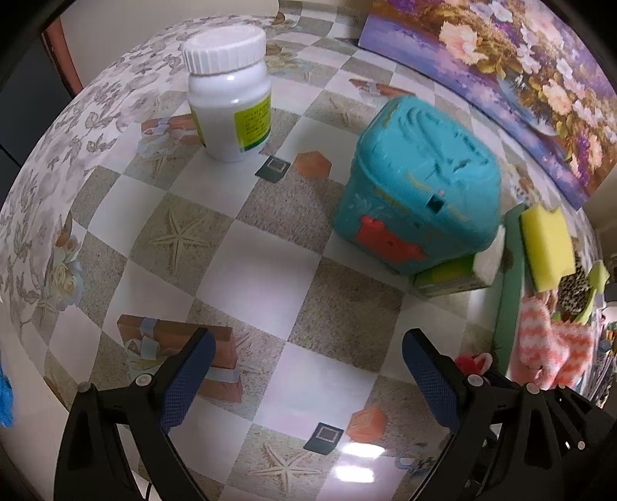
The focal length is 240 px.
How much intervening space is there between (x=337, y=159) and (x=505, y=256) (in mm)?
196

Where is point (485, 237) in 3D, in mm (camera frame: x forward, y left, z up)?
(85, -81, 12)

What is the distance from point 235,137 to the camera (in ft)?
0.47

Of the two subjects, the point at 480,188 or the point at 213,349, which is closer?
the point at 480,188

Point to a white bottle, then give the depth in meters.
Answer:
[231, 96], 0.109 meters

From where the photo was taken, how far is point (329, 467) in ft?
0.40

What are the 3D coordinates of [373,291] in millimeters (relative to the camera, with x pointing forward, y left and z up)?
(158, -45, -19)

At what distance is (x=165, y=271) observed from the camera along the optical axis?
5.67 inches

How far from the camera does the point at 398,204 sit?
0.09 metres

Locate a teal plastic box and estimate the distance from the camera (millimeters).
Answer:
[417,185], 84 millimeters

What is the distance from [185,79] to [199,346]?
0.31m

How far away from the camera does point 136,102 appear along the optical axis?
18.5cm

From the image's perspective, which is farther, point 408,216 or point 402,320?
point 402,320

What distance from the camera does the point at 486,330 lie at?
16.1cm

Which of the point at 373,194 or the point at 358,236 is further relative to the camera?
the point at 358,236

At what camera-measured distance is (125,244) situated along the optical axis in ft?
0.47

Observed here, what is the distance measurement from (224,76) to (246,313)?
14.5 centimetres

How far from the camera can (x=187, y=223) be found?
6.09 inches

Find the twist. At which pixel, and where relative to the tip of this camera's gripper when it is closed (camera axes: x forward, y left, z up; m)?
(472, 362), offset (0.011, -0.131, -0.043)

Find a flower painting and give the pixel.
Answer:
(501, 77)

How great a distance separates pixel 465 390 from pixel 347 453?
0.373ft
